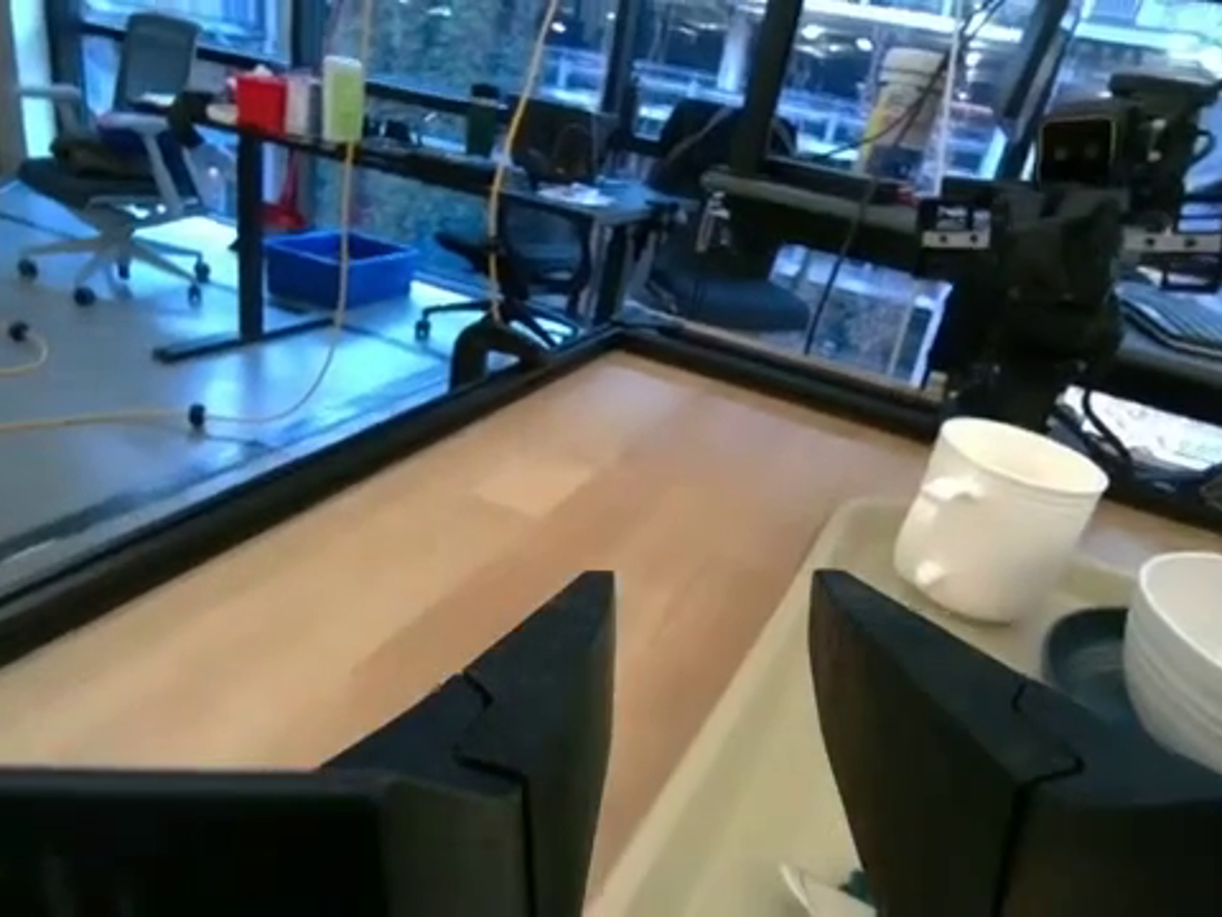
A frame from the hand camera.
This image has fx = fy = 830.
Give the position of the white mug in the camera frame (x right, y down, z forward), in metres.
(0.197, 0.021, 0.413)

